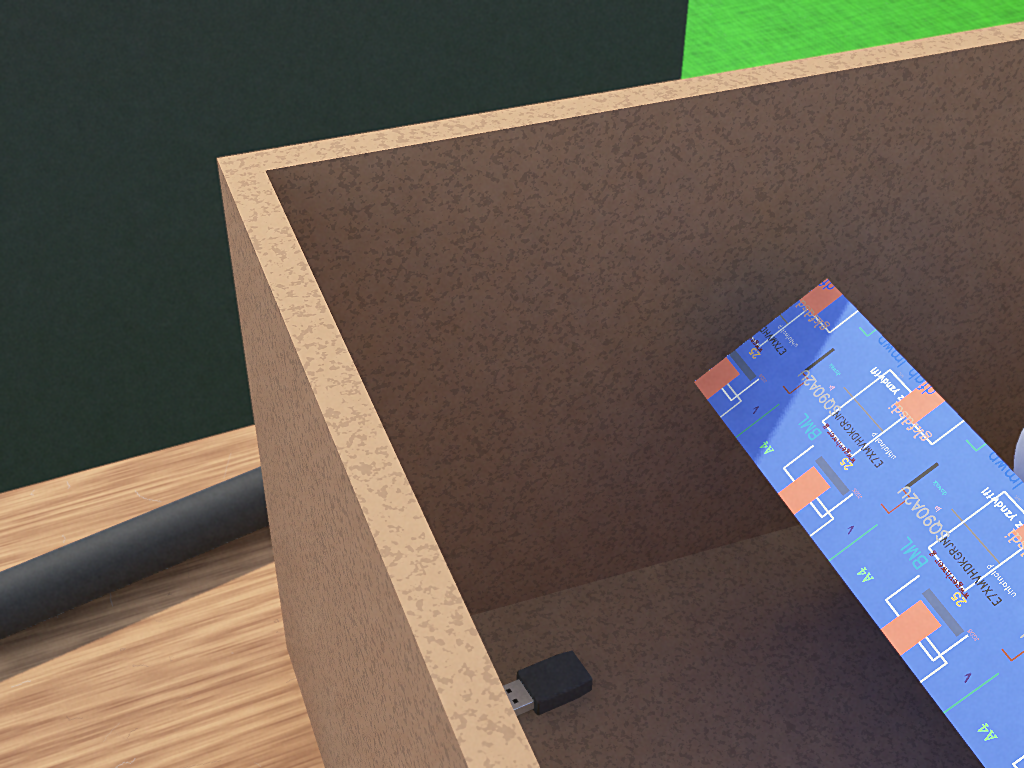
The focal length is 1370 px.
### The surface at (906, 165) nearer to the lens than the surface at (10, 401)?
Yep.

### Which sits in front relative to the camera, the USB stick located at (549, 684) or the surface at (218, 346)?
The USB stick located at (549, 684).

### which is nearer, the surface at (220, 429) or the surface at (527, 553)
The surface at (527, 553).

